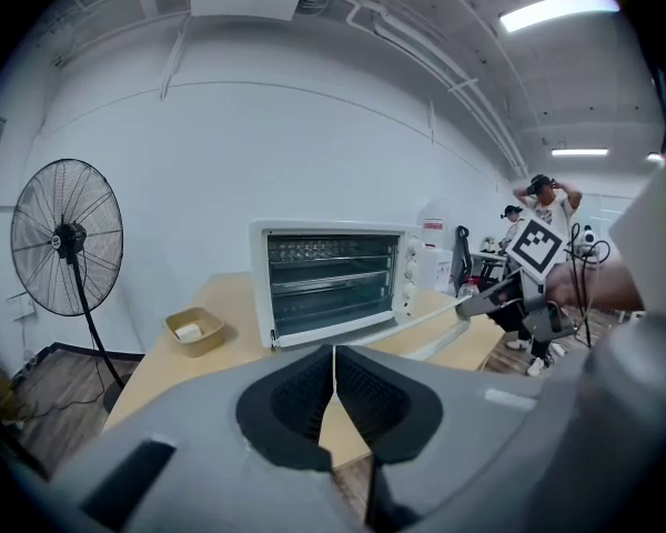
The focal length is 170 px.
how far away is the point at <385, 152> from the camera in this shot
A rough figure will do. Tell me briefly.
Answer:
Depth: 132 cm.
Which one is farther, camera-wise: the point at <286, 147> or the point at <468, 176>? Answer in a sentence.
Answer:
It's the point at <468, 176>.
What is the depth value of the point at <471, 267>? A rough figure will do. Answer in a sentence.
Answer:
It's roughly 196 cm from the lens.
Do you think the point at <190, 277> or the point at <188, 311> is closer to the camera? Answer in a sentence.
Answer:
The point at <188, 311> is nearer.
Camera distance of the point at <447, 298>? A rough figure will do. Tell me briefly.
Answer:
61 cm from the camera.
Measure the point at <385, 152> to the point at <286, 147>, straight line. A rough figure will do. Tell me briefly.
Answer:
Estimated: 89 cm.
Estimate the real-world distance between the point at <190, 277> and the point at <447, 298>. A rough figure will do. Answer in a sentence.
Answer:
It comes to 144 cm.
